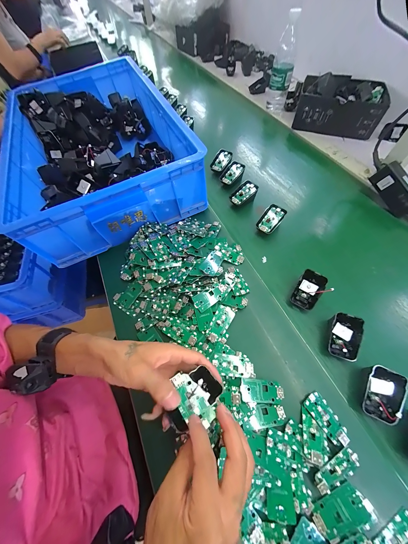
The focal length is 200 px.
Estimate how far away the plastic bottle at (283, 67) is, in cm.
64.2
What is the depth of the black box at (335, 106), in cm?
63.6
